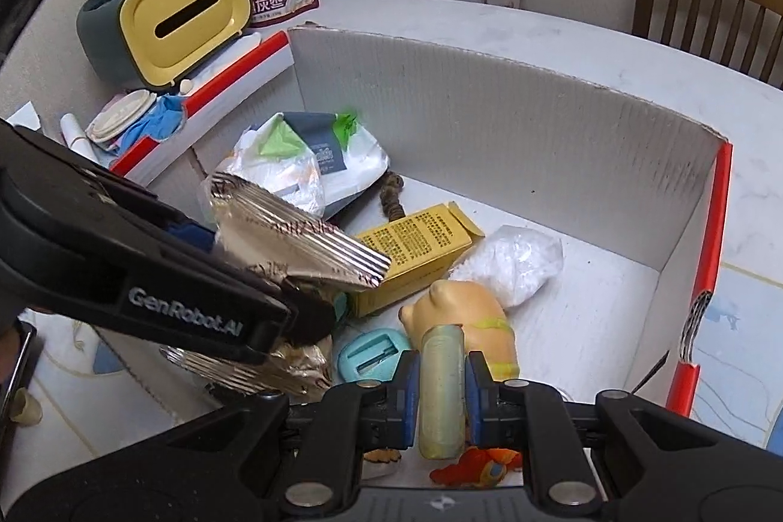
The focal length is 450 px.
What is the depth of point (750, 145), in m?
0.325
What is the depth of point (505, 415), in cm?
9.0
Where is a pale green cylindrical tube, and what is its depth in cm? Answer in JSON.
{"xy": [444, 343], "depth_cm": 13.6}
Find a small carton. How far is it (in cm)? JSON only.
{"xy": [423, 242], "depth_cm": 23.1}
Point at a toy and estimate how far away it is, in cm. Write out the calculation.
Location: (453, 303)
Endpoints: (414, 303), (514, 342)
Apparent size = sqrt((514 - 414)^2 + (342 - 303)^2) = 107 px
Real size: about 4.8 cm
Depth = focal length * real size / apparent size = 450 * 4.8 / 107 = 20.2 cm
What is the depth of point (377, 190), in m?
0.300
